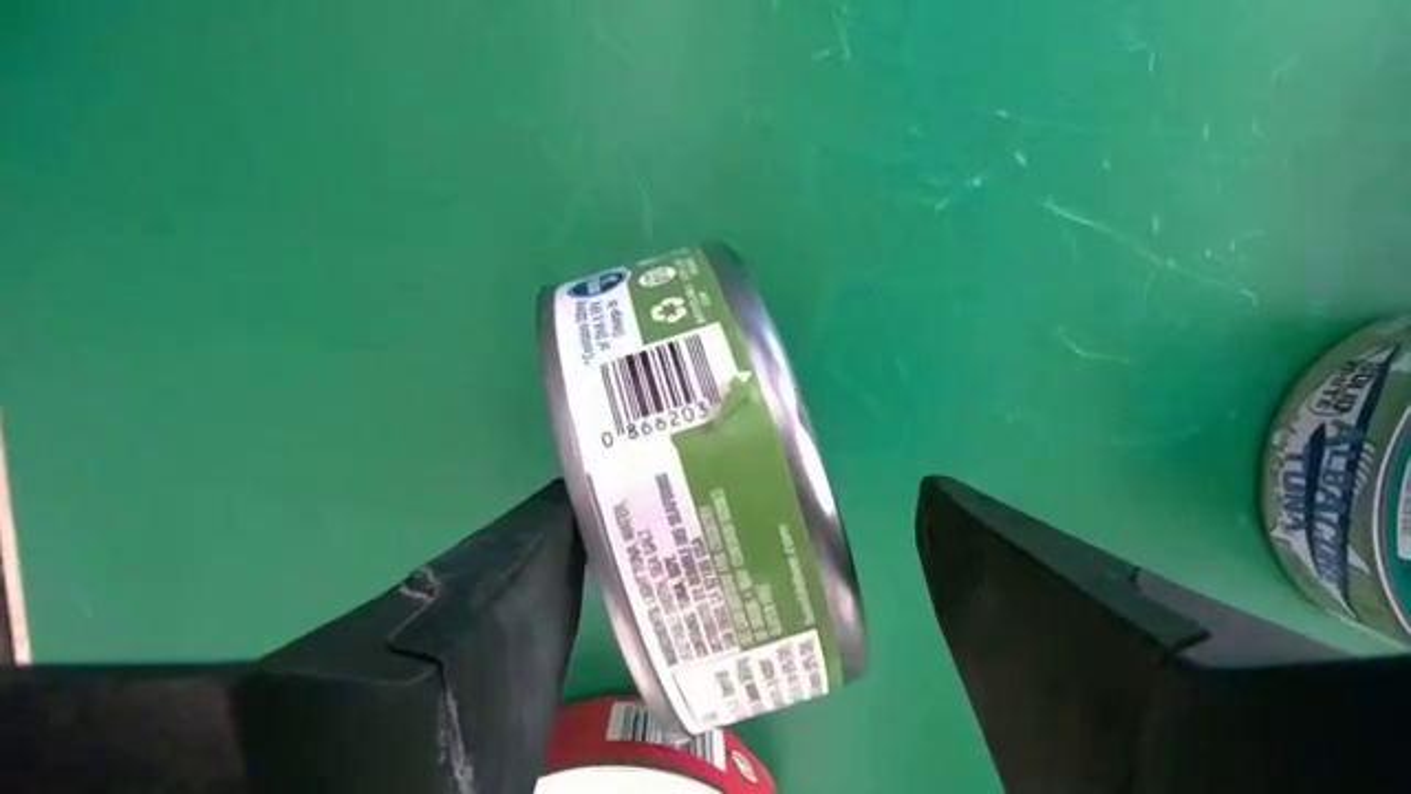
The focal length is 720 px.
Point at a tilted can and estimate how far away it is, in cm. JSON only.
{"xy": [695, 497], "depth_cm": 9.3}
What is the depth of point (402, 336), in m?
0.176
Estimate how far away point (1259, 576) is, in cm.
18.2
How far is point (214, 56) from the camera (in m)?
0.169
